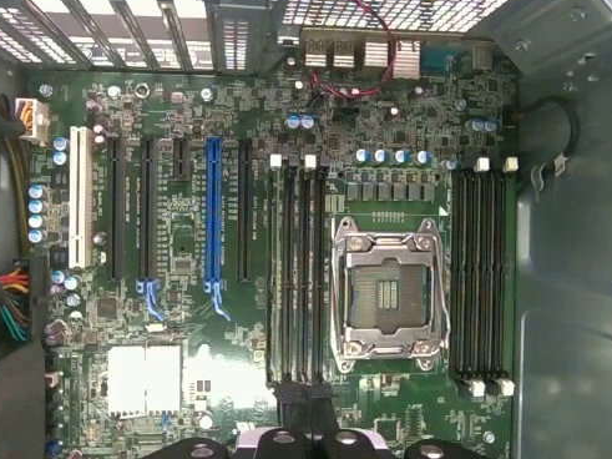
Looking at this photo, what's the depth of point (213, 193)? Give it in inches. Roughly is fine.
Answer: 12 in
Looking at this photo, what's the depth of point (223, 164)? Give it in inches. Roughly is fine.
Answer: 12 in
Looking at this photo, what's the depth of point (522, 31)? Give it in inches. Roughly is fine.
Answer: 10 in
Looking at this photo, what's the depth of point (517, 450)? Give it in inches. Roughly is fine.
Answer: 14 in
